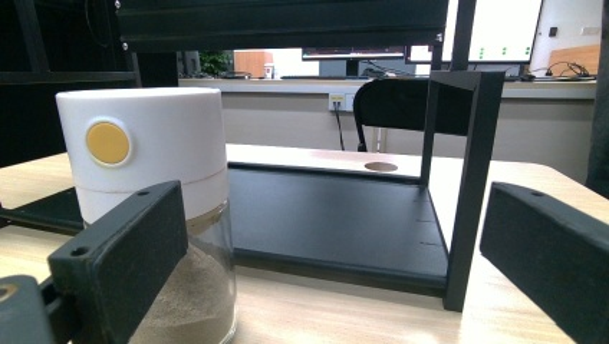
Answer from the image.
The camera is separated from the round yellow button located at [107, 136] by 10 cm.
